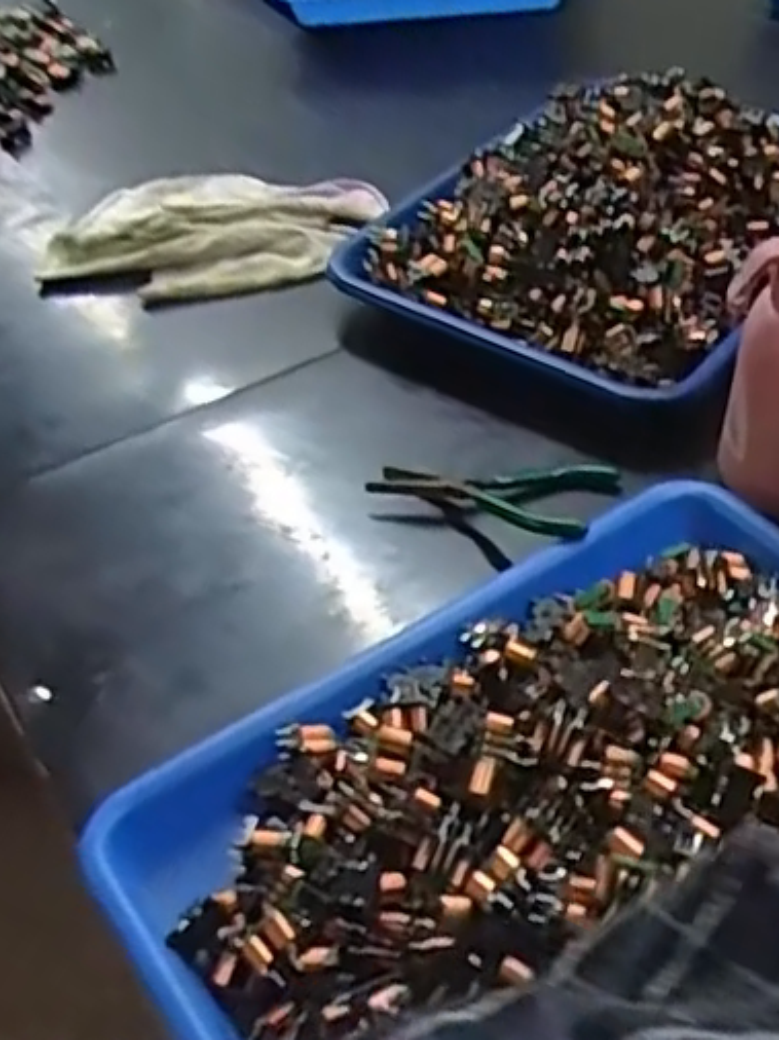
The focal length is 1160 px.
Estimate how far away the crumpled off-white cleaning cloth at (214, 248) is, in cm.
78.5
